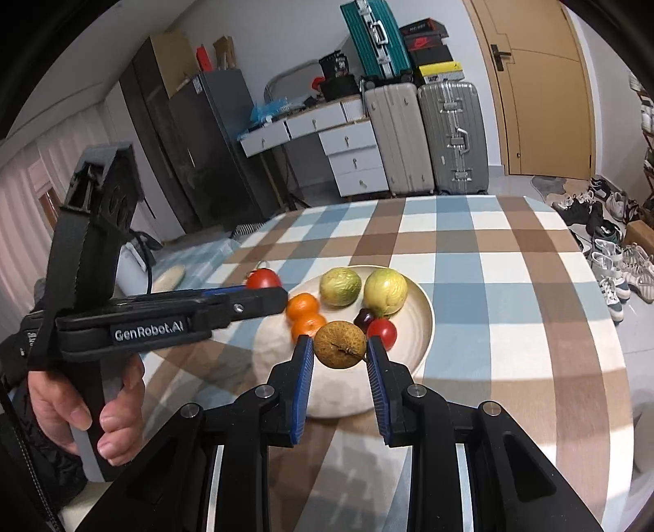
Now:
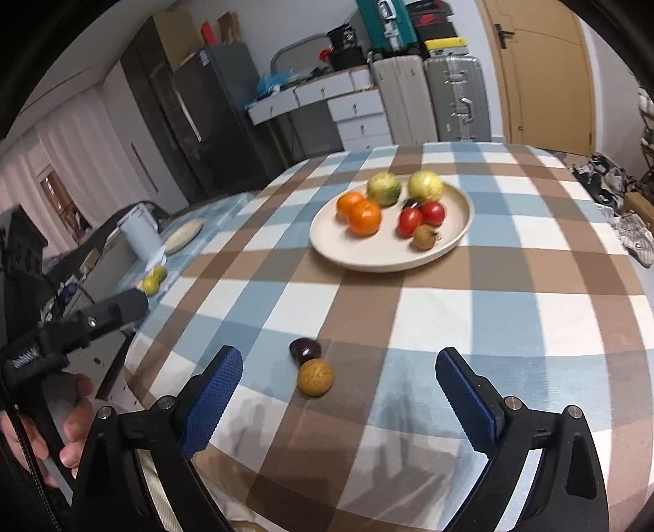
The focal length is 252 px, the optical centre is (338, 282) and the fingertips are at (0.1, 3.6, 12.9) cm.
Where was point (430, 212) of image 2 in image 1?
[381, 334]
